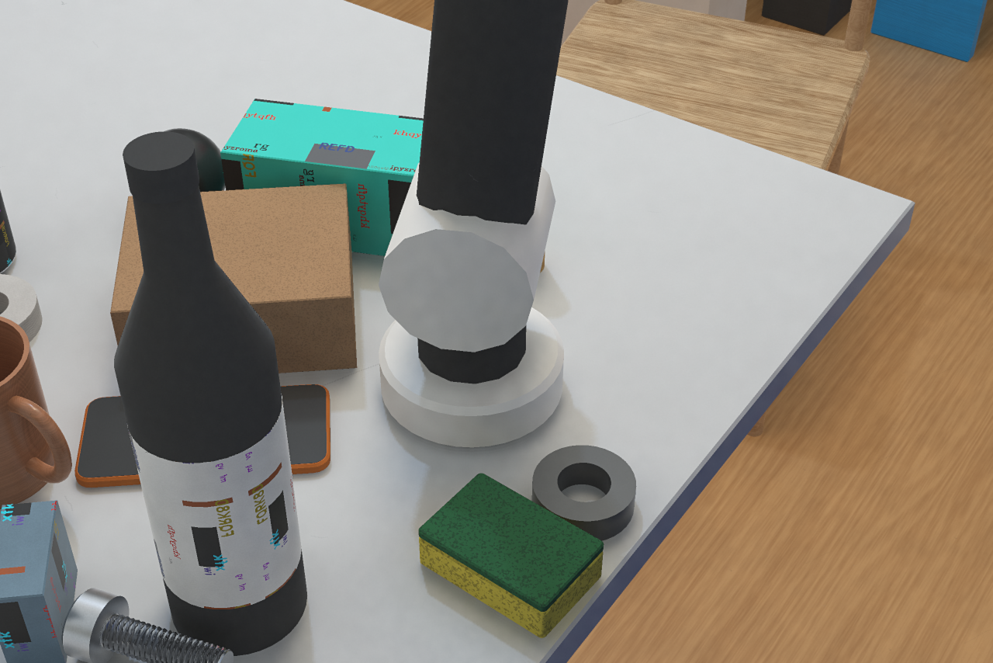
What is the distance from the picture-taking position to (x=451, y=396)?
88.2 centimetres

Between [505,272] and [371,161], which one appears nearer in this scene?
[505,272]

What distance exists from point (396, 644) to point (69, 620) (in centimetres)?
17.4

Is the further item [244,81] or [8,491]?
[244,81]

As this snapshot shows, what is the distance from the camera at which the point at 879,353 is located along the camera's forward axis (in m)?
2.321

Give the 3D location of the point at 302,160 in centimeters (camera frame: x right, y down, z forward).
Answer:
(-13.6, -12.0, 100.5)

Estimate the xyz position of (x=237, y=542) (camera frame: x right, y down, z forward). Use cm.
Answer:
(-13.0, 10.6, 72.0)

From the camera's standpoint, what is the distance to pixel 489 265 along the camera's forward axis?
31.83 inches

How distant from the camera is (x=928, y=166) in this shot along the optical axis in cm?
272.7

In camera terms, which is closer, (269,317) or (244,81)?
(269,317)

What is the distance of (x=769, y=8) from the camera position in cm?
314.1

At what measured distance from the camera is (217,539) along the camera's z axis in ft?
2.348

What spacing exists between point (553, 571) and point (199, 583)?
190 millimetres

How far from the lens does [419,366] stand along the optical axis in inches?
35.55

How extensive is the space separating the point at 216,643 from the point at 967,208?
2149mm

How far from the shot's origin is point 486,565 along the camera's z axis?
0.787 m

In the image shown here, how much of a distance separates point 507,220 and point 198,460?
235 mm
